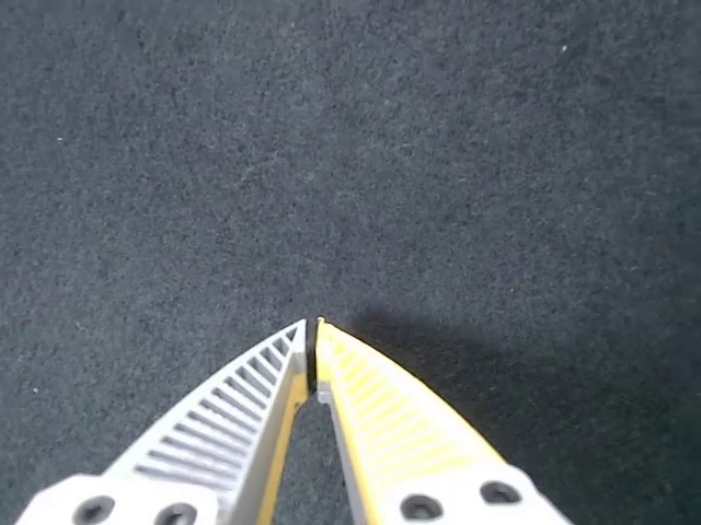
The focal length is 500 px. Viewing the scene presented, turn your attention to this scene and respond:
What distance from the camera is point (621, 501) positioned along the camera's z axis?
12.7 cm

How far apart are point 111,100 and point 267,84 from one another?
0.051 m

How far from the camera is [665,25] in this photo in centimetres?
13.1

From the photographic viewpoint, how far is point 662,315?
0.420ft

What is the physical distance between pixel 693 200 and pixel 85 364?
0.578 feet

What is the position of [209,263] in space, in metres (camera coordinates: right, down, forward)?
(-0.038, 0.002, 0.145)

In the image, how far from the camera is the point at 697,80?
0.426ft

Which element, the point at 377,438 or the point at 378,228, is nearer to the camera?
the point at 377,438

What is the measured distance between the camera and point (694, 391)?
0.407 feet

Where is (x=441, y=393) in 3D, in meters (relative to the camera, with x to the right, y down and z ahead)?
(0.028, 0.037, 0.136)

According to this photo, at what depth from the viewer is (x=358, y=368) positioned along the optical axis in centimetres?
10.9

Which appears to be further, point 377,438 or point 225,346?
point 225,346

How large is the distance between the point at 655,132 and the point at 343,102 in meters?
0.083

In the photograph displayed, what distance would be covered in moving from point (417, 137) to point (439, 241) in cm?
2.9

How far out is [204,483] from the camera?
0.255 ft

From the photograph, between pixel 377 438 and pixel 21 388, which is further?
pixel 21 388

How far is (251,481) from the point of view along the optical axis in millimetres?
82

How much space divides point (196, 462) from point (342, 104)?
10.0 centimetres

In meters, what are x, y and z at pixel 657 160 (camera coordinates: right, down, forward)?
(0.083, -0.025, 0.130)

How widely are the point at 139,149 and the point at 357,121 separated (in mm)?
67

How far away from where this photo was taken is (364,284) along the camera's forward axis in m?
0.139
